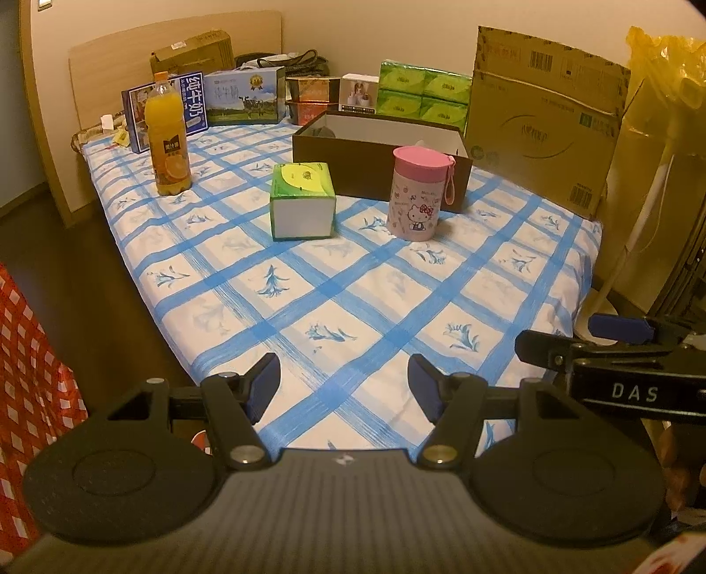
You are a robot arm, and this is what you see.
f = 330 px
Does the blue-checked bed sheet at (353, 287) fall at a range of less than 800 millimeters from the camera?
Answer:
yep
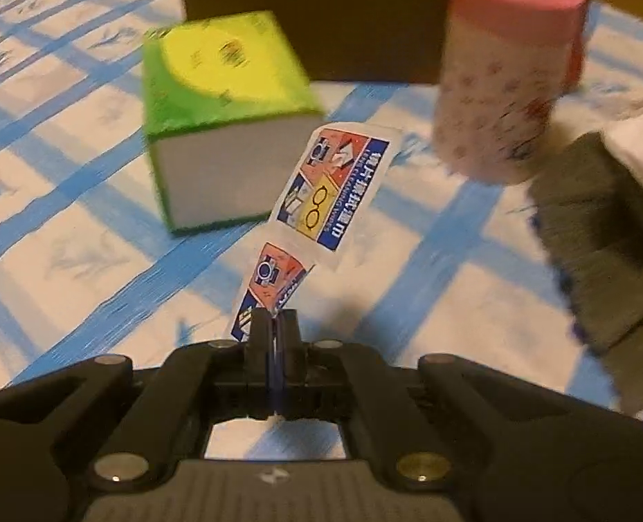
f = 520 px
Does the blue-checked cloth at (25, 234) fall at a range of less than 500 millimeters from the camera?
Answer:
yep
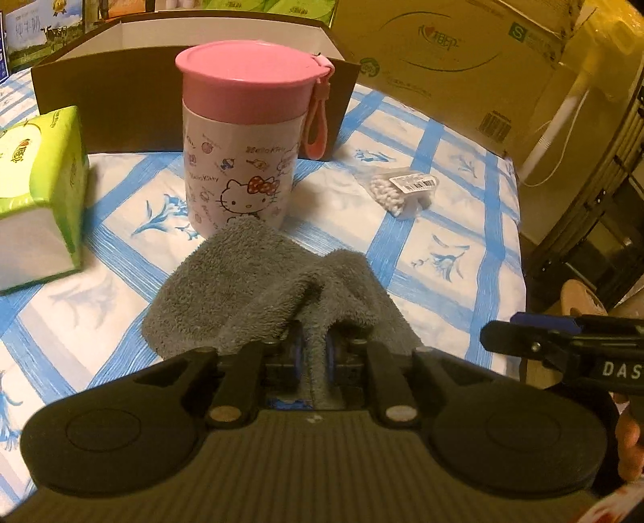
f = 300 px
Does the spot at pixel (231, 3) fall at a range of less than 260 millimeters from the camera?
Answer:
nope
